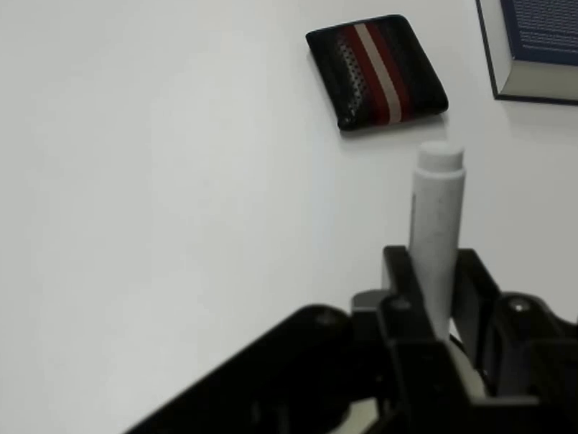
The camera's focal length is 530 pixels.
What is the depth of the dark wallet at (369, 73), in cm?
43.5
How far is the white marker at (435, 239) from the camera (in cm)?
15.8
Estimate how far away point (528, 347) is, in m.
0.10
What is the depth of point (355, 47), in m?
0.43
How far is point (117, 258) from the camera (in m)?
0.35
